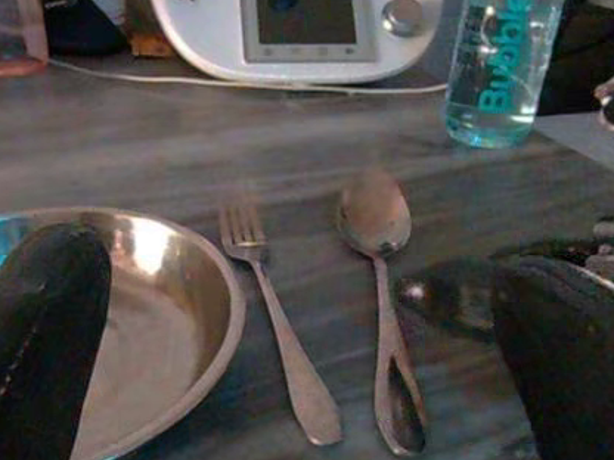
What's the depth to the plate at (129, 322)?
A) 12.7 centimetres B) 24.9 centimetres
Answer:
B
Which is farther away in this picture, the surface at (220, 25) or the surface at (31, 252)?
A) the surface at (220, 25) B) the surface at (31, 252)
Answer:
A
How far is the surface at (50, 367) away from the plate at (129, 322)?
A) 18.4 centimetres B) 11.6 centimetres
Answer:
A
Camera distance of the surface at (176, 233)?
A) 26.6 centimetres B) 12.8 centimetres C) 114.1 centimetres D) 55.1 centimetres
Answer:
A
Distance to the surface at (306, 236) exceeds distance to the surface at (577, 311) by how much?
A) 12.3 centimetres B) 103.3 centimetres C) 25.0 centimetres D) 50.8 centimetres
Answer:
C
